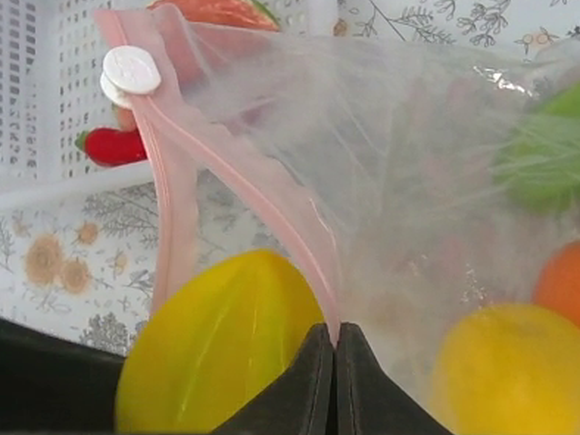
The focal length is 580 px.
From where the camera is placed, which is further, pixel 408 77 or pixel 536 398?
pixel 408 77

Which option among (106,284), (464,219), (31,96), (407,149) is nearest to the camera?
(464,219)

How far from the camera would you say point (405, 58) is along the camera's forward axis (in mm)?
396

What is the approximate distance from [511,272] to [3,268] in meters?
0.451

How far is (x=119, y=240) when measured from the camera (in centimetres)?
49.3

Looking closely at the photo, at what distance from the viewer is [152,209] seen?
1.584ft

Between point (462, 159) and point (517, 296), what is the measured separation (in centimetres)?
9.5

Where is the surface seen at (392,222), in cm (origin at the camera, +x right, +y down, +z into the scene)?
(6.7, 0.4, 37.7)

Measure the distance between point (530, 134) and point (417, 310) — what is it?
0.425ft

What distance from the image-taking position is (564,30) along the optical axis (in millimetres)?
355

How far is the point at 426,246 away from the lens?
0.366 metres

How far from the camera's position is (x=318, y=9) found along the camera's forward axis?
0.313m

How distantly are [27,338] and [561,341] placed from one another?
22.1 centimetres

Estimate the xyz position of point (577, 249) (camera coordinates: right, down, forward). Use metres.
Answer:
(0.159, 0.017, 0.306)

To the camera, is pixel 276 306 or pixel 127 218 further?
pixel 127 218

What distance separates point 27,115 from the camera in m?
0.530

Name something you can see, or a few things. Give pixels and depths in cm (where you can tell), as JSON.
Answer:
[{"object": "white slider", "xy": [131, 69], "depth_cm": 16.0}, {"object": "zip-top bag", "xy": [460, 110], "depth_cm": 37.5}, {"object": "yellow lemon", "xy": [518, 372], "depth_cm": 24.8}, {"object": "zipper", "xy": [172, 213]}, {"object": "watermelon slice", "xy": [212, 5], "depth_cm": 42.8}]

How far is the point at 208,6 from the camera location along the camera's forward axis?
16.86 inches
